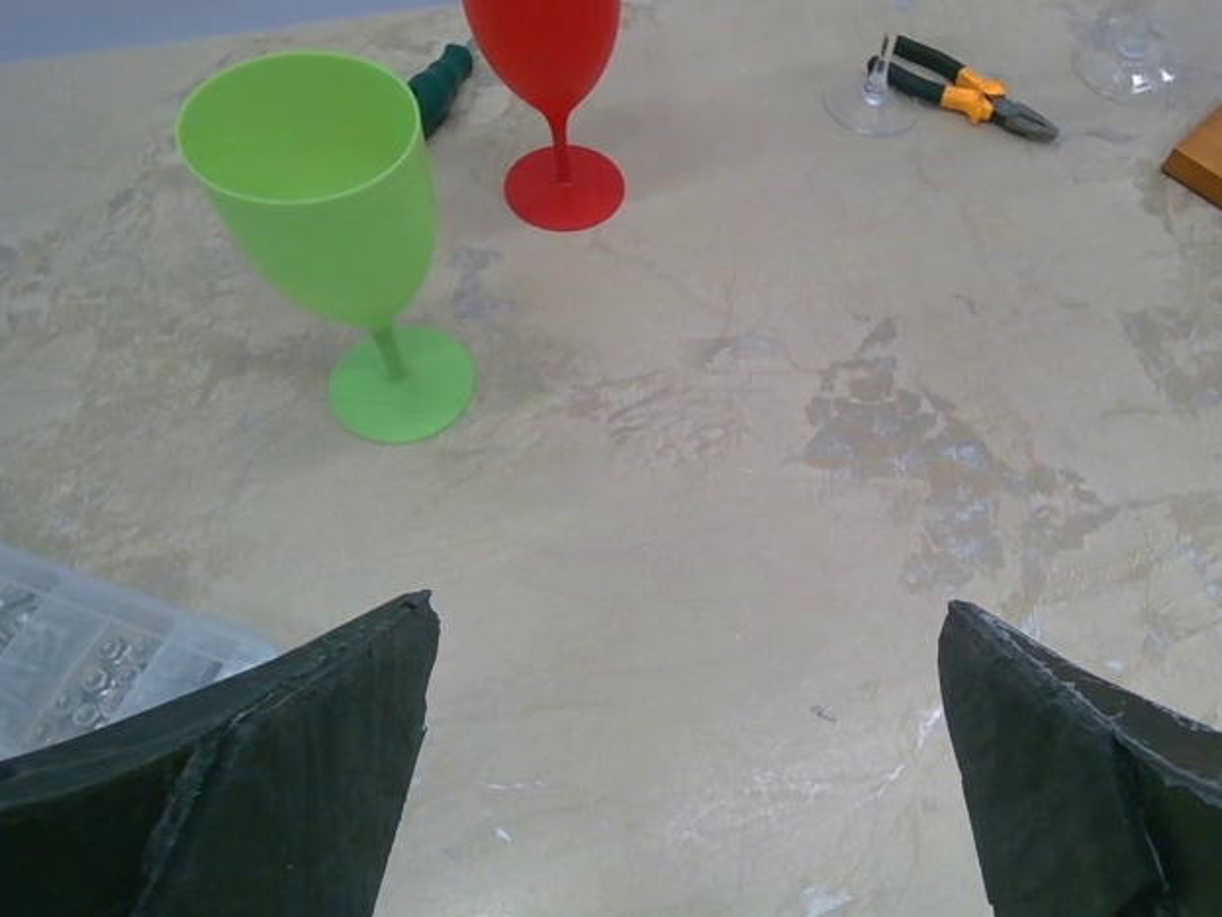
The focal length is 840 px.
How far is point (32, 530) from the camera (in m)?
0.388
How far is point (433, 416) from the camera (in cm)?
43.8
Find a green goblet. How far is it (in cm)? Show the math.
Pixel: (302, 151)
Edges: (257, 58), (463, 406)
Apparent span = √((463 - 257)² + (406 - 58)²) = 404 px
Physical span ≈ 18.0 cm
Distance from the camera = focal length · physical span / apparent span = 840 · 18.0 / 404 = 37.4 cm
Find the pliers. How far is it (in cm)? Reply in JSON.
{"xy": [978, 96], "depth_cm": 59.2}
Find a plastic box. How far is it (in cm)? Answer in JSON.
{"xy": [38, 651], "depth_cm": 33.7}
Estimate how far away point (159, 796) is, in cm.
7.3
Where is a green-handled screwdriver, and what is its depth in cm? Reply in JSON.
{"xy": [435, 87], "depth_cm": 53.1}
